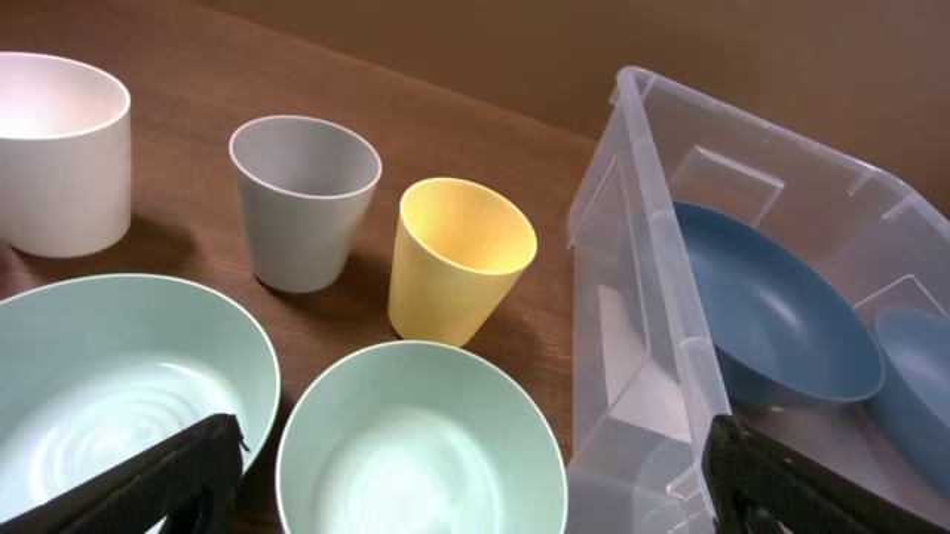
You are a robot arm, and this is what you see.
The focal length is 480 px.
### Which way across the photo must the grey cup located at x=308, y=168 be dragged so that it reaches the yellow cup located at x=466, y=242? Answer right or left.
Right

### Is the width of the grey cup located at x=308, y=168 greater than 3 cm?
Yes

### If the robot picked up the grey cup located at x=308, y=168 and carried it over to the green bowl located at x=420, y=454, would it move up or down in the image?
Down

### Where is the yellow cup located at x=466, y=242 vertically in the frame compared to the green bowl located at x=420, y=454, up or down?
Up

